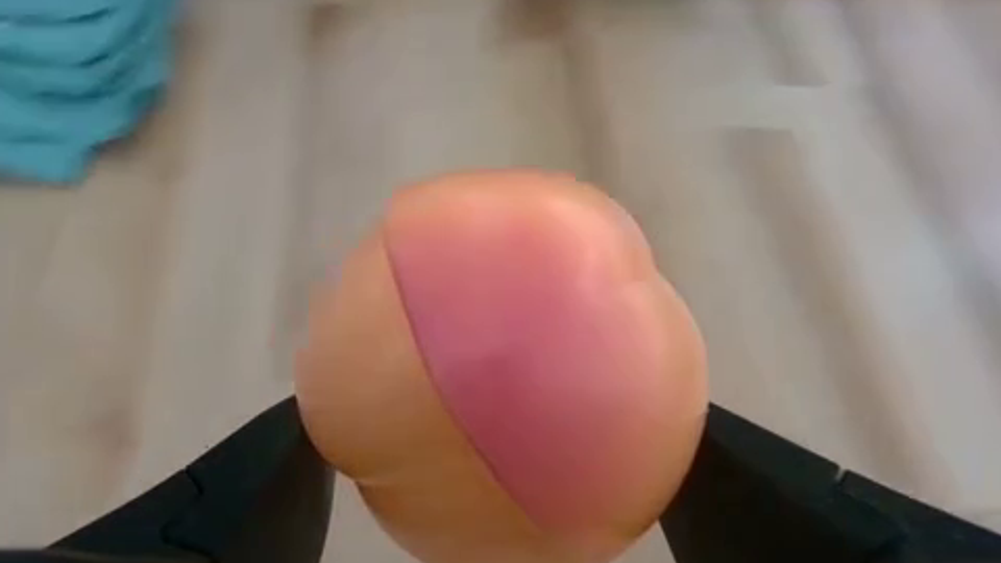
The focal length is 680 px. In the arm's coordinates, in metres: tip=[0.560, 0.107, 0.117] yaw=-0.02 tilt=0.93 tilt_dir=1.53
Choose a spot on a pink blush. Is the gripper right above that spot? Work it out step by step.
Pink blush: at (501, 374)
Spot straight below the gripper: (501, 411)
Offset right in the picture: about -0.004 m
Offset up in the picture: about -0.009 m, after correcting for the viewing angle (in raw pixels, the point is above the landing spot)
Picture right, in the arm's axes = (cos(yaw), sin(yaw)) = (cos(-0.02), sin(-0.02)) = (1.000, -0.020)
Picture up, in the arm's axes = (-sin(yaw), cos(yaw)) = (0.020, 1.000)
Move = offset right * picture right + offset up * picture up = -0.004 * (1.000, -0.020) + (-0.009) * (0.020, 1.000) = (-0.004, -0.009) m
Target = tip + move = (0.560, 0.107) + (-0.004, -0.009) = (0.556, 0.098) m
Length of the move = sqrt((-0.004)^2 + (-0.009)^2) = 0.010 m
Lined up (within 0.02 m)? 0.010 < 0.02, so yes
